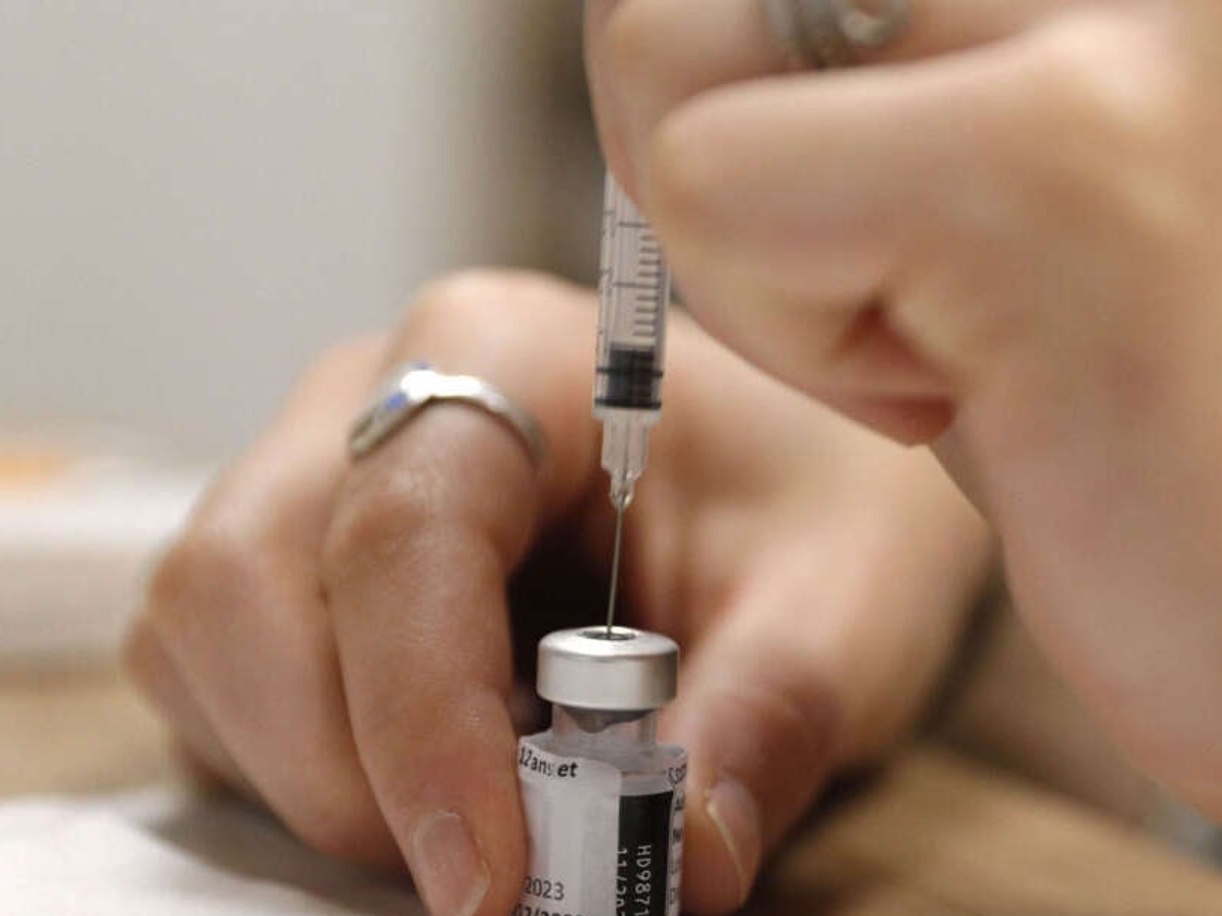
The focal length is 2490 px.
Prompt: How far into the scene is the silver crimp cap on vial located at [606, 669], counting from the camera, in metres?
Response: 0.235 metres.

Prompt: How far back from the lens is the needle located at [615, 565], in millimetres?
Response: 257 millimetres.

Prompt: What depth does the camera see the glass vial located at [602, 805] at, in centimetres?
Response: 23.4 centimetres.

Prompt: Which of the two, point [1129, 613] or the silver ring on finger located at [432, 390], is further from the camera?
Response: The silver ring on finger located at [432, 390].

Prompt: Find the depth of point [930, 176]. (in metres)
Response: 0.206 metres.

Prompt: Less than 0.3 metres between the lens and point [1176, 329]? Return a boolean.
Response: True

